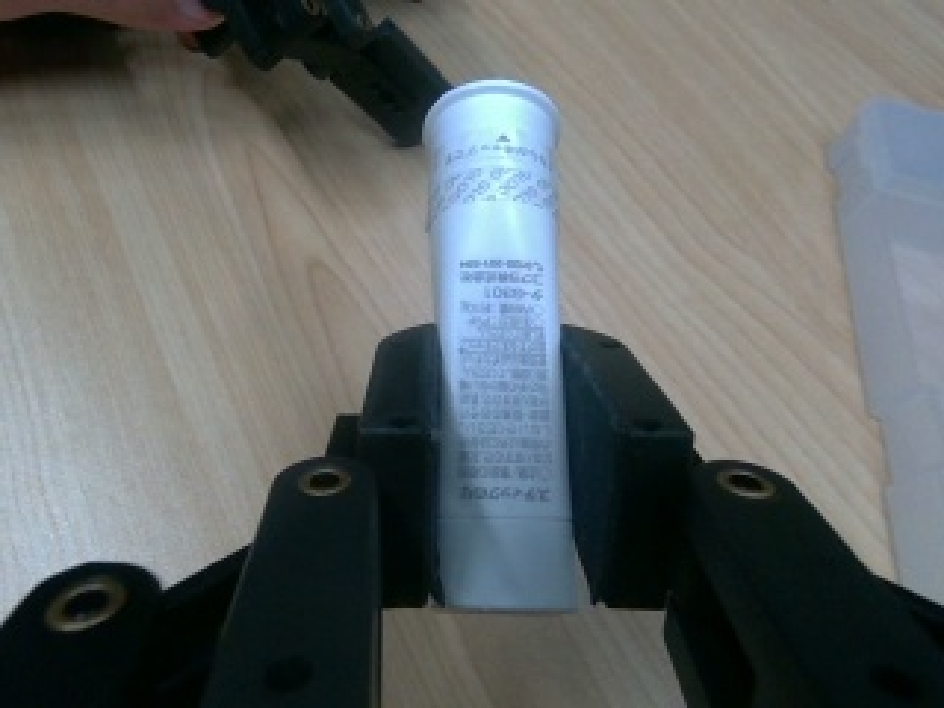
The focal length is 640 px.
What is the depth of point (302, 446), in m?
0.155
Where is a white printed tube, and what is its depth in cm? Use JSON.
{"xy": [491, 125], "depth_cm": 11.5}
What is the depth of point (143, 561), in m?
0.137
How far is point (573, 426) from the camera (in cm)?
9.2
